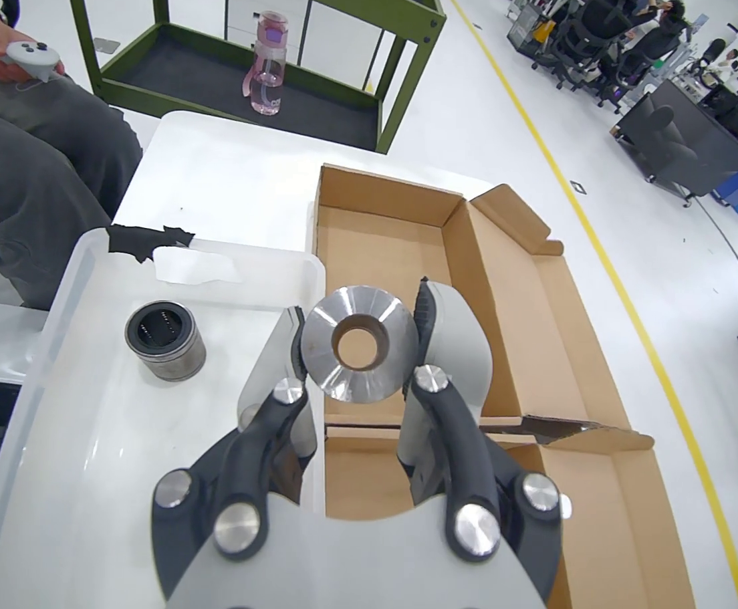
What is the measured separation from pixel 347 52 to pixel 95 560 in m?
2.032

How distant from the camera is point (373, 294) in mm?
116

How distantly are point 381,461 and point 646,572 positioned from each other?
0.375 meters

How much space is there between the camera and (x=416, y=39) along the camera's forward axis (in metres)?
0.569

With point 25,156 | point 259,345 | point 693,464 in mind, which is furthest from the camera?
point 693,464

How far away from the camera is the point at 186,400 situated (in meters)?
0.303

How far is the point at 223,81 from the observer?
0.837m

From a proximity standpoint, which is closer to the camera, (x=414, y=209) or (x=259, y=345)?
(x=259, y=345)

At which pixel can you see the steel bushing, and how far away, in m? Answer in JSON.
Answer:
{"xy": [329, 380], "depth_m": 0.108}

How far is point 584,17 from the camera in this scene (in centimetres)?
267.3

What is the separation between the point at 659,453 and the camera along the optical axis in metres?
1.219

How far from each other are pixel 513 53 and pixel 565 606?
4.348m

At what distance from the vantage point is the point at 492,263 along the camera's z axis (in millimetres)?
431

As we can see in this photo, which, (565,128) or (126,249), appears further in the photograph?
(565,128)

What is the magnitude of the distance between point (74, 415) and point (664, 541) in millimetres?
675

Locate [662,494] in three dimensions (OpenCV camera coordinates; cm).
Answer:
(39.0, 25.2, 38.8)

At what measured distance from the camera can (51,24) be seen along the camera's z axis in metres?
1.330

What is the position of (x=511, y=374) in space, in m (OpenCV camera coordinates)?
(0.151, 0.075, 0.341)
